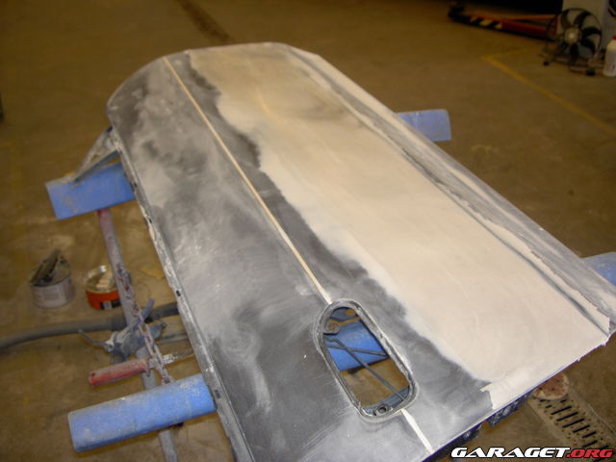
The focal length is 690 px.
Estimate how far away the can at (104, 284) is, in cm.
241.0
